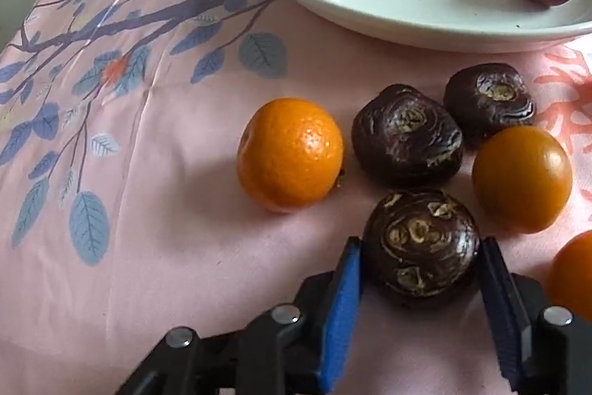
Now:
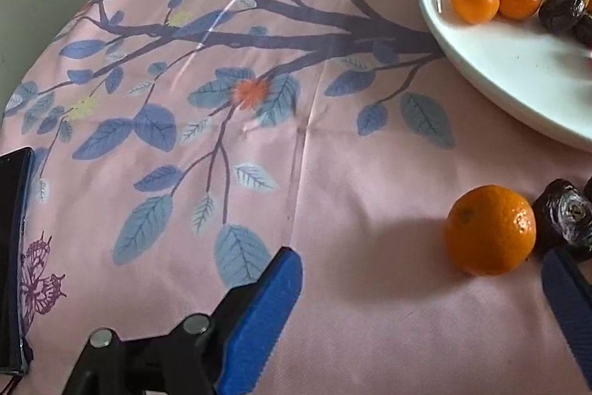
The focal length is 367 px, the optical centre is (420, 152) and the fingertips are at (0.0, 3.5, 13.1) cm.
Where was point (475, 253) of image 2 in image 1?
[254, 181]
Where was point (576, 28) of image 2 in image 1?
out of view
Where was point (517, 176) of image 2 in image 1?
[357, 94]
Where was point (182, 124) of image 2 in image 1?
[63, 113]
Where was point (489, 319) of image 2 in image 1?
[301, 263]
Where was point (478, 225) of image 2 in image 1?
[249, 144]
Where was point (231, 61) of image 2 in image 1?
[107, 47]
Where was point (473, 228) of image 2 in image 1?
[249, 152]
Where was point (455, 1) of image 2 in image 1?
out of view
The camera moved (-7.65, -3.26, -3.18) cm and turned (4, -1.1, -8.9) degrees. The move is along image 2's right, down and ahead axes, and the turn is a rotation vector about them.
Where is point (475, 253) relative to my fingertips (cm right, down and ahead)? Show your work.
In image 1: (254, 181)
Lens distortion: significant, but it mostly cancels in the depth
Without the rotation = (254, 181) rotated by (-4, 1.1, 8.9) degrees = (257, 181)
Shift in x = 257 - 475 = -218 px
Pixels from centre = 257 - 420 = -163 px
Depth = (focal length · move right - pixels from centre · move ahead) / shift = (367 · (-7.65) - (-163) · (-3.18)) / (-218) = (-2807.55 - 518.34) / (-218) = -3325.89 / (-218) = 15.3 cm
Right of the camera ≈ 2.4 cm
Down from the camera ≈ 4.4 cm
Offset = (right, down, depth) - fingertips = (2.4, 4.4, 15.3) - (0.0, 3.5, 13.1) = (2.4, 0.9, 2.2) cm
Between the fingers? no
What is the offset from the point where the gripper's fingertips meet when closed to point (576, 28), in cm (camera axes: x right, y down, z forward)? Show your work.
In image 1: out of view, so can't triangulate
Estimated depth ≈ 27.4 cm
Right of the camera ≈ 13.0 cm
Down from the camera ≈ -10.3 cm
Offset = (right, down, depth) - fingertips = (13.0, -10.3, 27.4) - (0.0, 3.5, 13.1) = (13.0, -13.8, 14.3) cm
Between the fingers? no
